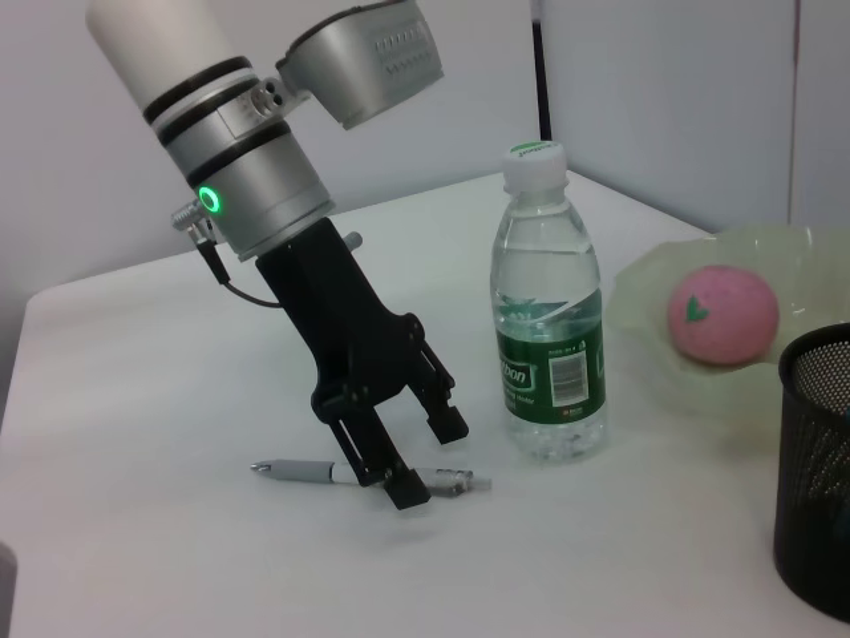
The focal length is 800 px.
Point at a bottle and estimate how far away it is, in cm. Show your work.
Position in the image: (551, 334)
Endpoints: (533, 143), (559, 461)
Apparent span = √((559 - 533)² + (461 - 143)²) = 319 px
Actual span ≈ 18.1 cm
Depth = focal length × actual span / apparent span = 800 × 18.1 / 319 = 45.4 cm
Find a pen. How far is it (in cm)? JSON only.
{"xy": [307, 468], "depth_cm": 48.5}
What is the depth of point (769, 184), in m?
0.645
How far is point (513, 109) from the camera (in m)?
0.953
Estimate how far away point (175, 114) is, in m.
0.356
